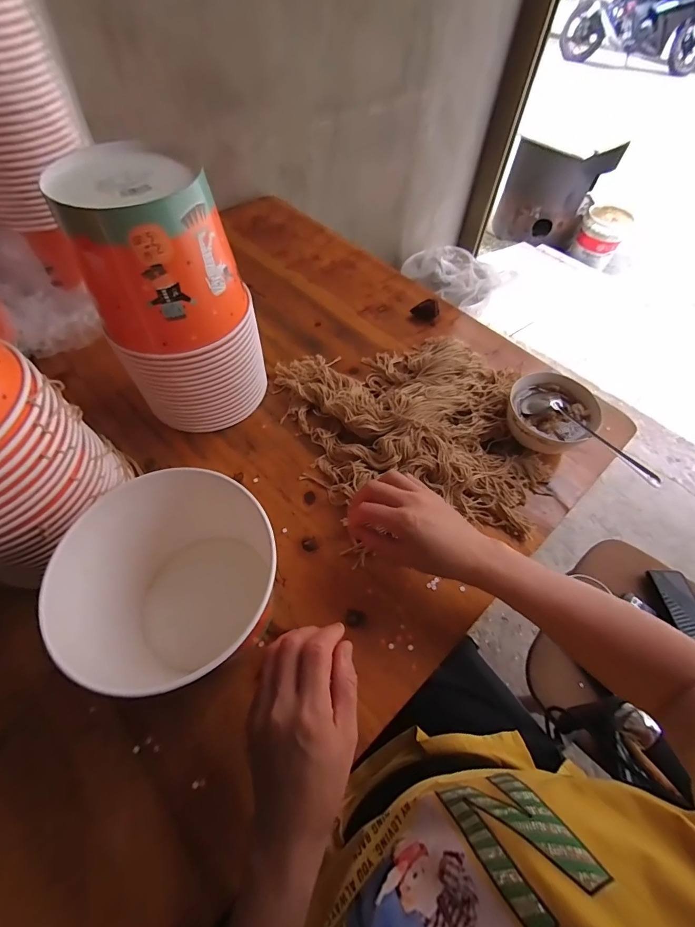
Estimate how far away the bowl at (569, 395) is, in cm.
50.0
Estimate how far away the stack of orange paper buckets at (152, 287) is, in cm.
43.2
